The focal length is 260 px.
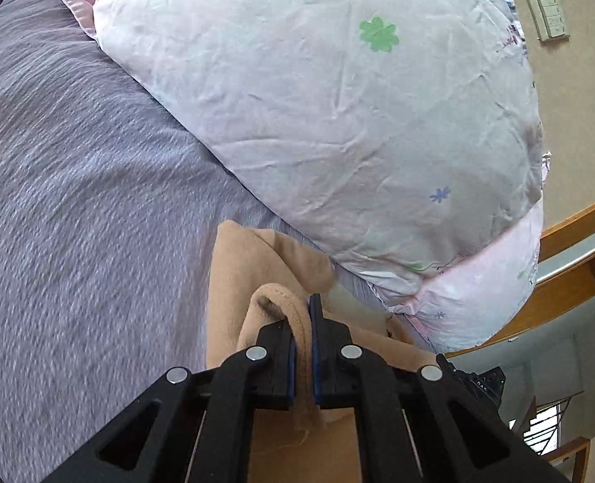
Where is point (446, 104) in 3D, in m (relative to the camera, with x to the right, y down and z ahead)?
(0.096, -0.089, 0.129)

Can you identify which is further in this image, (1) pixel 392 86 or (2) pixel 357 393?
(1) pixel 392 86

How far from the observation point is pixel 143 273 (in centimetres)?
10.6

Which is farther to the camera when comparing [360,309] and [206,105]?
[360,309]

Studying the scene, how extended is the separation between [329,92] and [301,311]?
0.112 metres

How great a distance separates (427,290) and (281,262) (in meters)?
0.330

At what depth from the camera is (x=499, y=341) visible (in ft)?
4.410

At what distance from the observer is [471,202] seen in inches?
7.72

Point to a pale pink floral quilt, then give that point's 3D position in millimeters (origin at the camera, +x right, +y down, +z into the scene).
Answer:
(326, 112), at (16, -72, 130)

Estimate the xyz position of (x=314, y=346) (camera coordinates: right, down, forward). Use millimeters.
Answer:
(6, 37, 86)

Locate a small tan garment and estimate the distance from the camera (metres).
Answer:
(238, 266), 0.133 metres

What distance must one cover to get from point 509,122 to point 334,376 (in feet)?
0.733

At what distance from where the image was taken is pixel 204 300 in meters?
0.130

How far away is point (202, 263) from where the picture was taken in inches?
5.39

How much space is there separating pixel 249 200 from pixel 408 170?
0.380ft

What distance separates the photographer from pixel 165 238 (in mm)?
121

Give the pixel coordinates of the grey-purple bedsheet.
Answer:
[76, 200]

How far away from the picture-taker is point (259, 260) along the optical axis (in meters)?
0.144

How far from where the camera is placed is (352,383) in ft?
0.223
